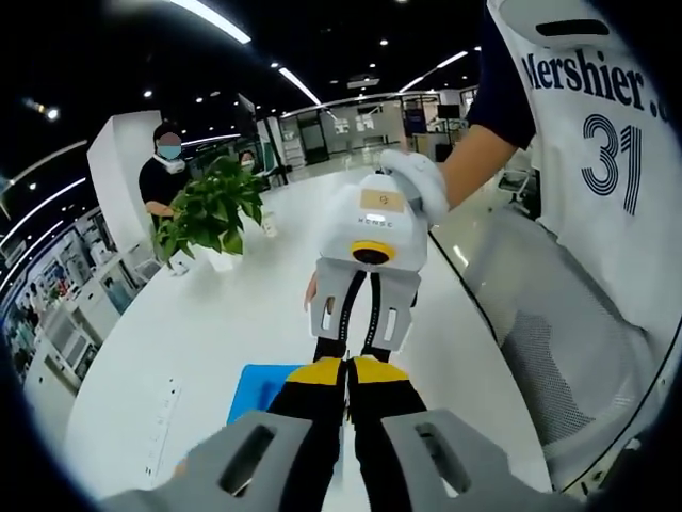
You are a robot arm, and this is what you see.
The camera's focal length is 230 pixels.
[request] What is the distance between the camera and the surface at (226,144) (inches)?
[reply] ~189 inches.
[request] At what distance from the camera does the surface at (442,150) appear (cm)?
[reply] ~420 centimetres.
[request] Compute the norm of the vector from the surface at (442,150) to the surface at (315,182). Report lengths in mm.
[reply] ~4025 millimetres.
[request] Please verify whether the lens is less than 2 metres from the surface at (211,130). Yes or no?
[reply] No.
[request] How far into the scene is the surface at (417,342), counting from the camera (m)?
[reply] ~0.32 metres.
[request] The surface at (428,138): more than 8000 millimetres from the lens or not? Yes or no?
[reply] No.
